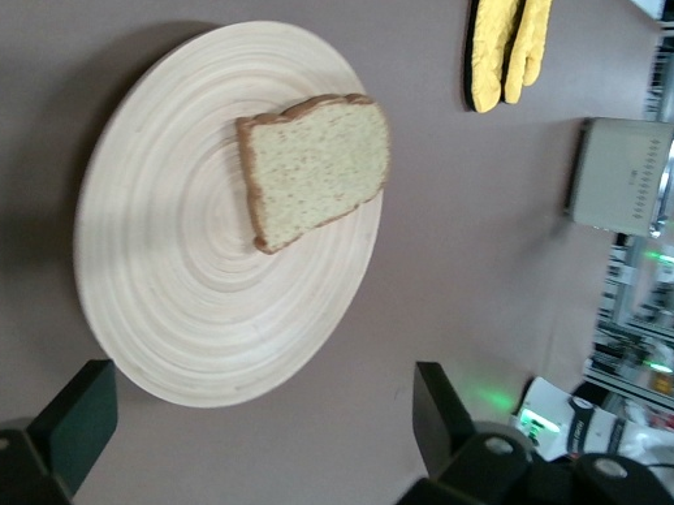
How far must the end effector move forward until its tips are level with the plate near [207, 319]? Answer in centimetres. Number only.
23.6
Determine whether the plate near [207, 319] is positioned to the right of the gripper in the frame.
No
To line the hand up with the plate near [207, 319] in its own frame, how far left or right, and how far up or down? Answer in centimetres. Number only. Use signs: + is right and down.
-6.2, 5.4
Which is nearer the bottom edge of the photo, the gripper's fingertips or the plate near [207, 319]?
The gripper's fingertips
